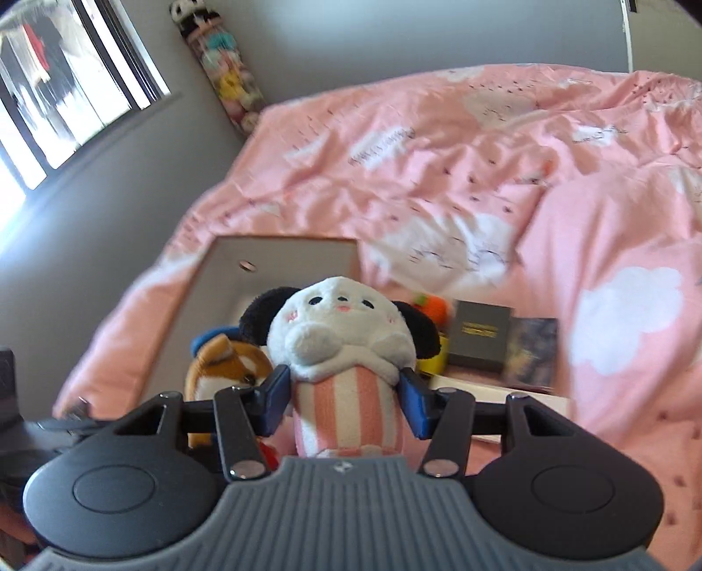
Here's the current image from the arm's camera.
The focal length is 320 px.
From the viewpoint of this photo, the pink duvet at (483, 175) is 54.5 centimetres away.
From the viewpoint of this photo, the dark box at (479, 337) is 35.3 centimetres away.
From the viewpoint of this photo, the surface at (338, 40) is 152.9 centimetres away.
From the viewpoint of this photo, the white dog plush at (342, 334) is 12.9 centimetres away.
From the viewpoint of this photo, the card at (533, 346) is 33.0 centimetres away.
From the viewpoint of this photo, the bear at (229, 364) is 18.1 centimetres away.
